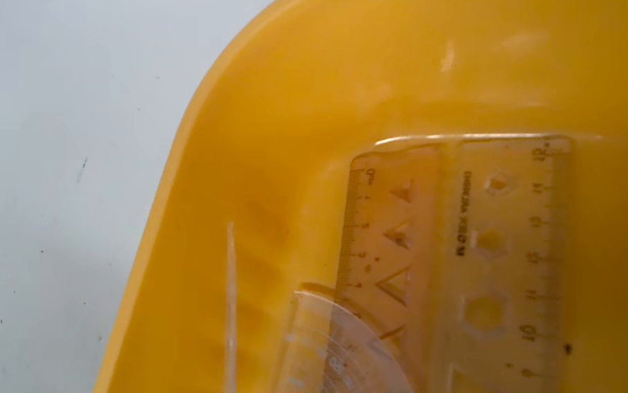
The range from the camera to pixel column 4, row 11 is 36.2 centimeters.
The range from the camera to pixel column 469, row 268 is 15.1 centimeters.
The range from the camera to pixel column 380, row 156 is 17.6 centimeters.
